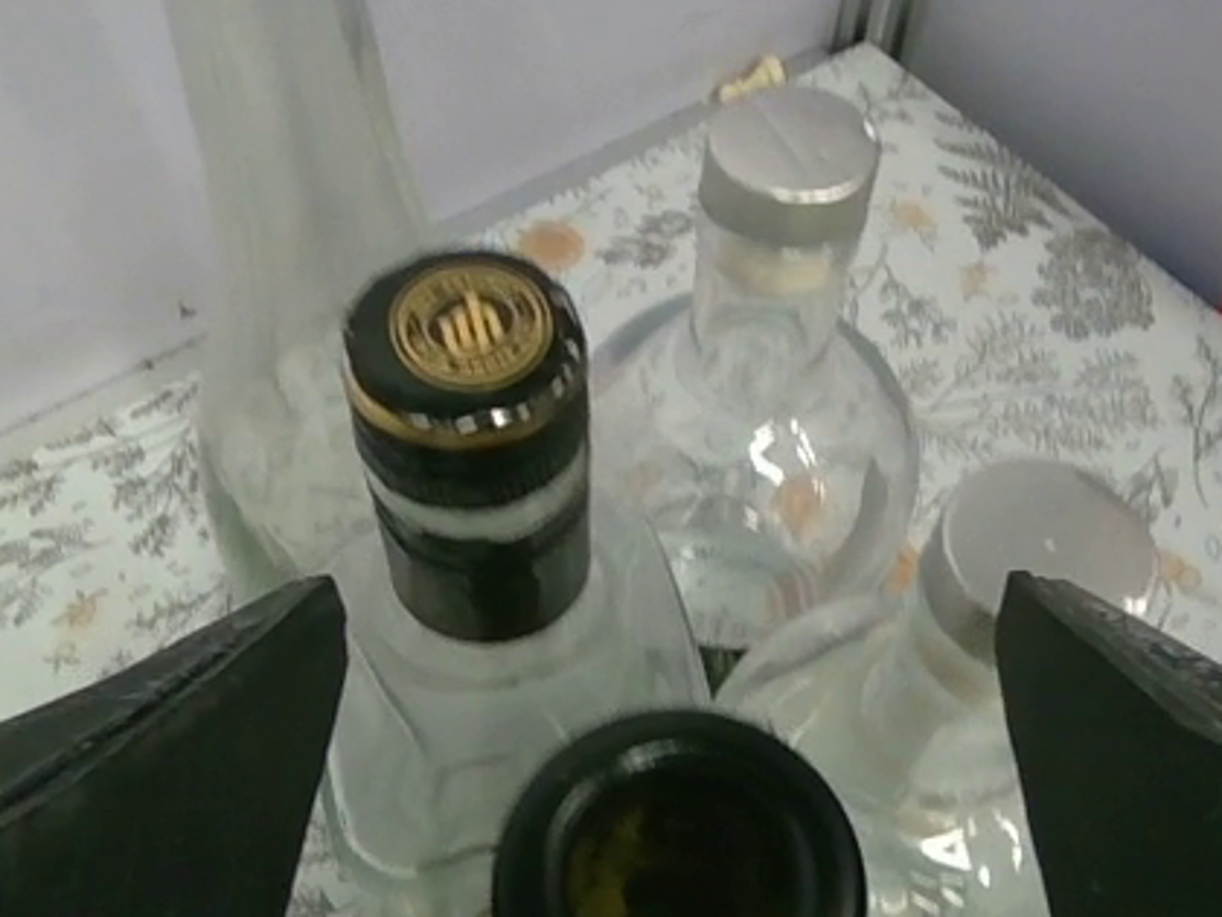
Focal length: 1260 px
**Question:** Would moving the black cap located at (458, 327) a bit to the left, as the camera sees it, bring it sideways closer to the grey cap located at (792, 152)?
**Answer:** no

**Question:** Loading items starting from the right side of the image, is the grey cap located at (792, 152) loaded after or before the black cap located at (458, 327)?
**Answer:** before

